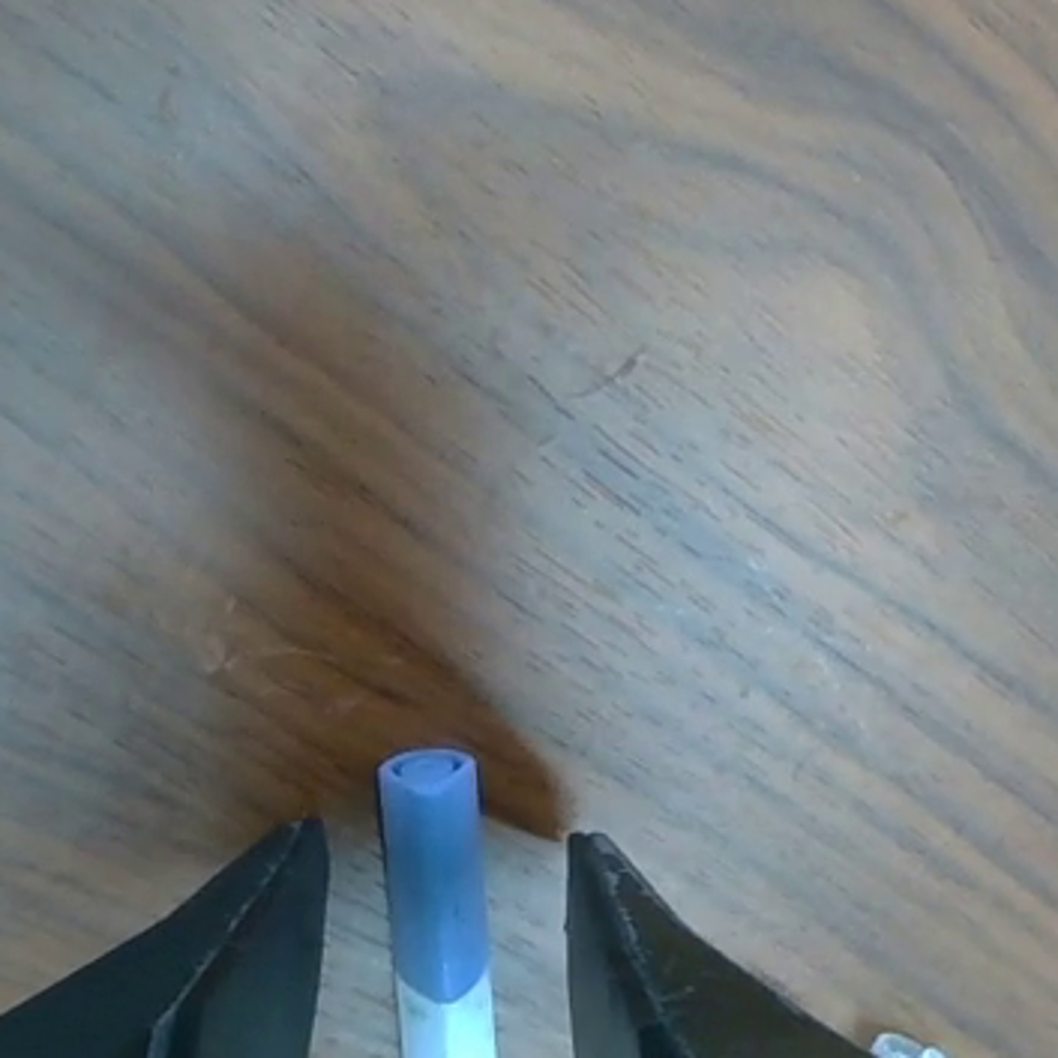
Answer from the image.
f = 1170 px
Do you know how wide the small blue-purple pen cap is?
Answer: 1.2 cm
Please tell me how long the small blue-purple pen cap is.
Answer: 3.2 cm
